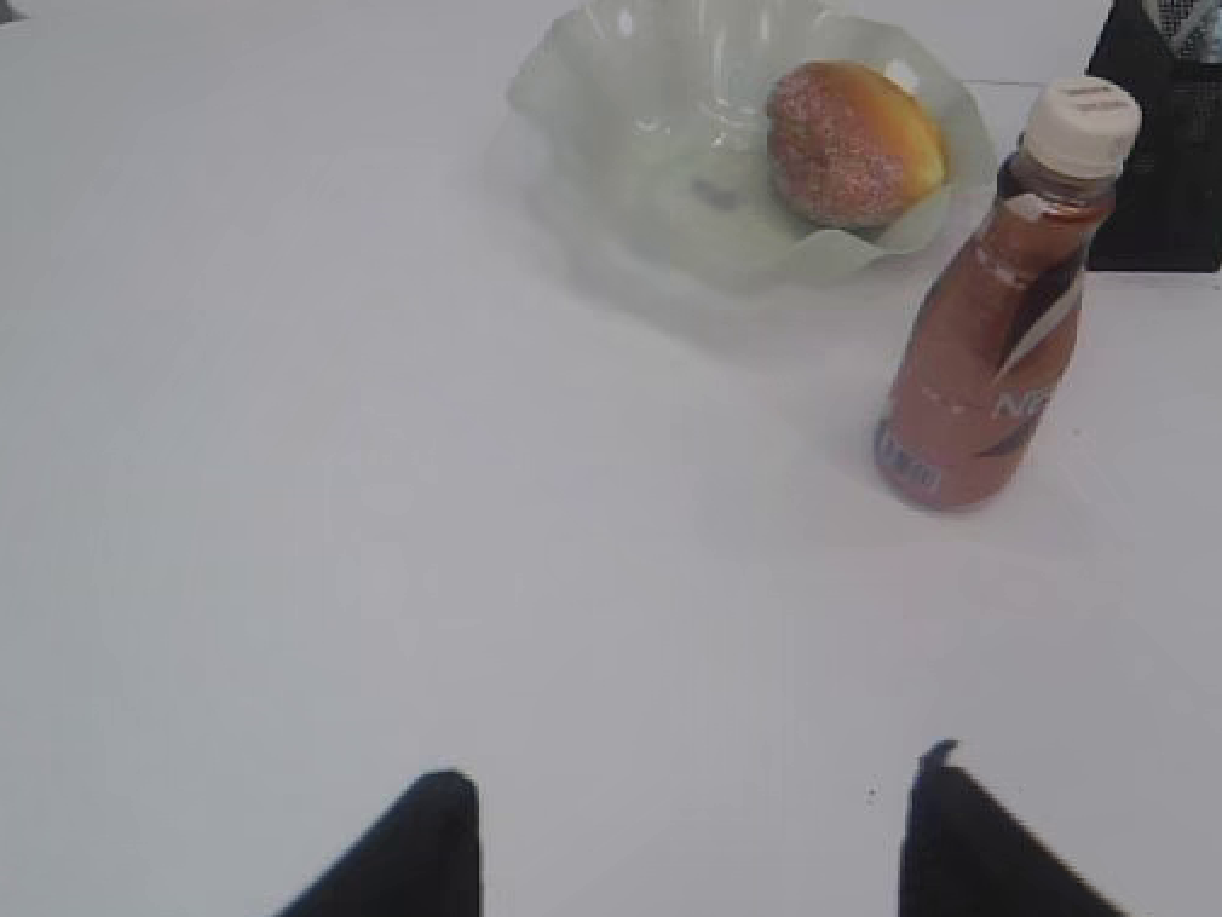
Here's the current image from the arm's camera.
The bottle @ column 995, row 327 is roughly 0.047m across.
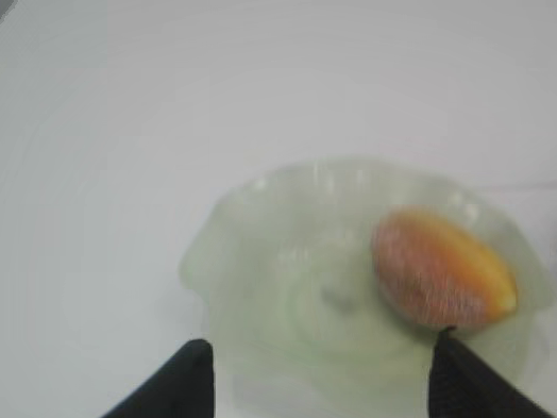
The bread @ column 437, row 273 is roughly 0.063m across.
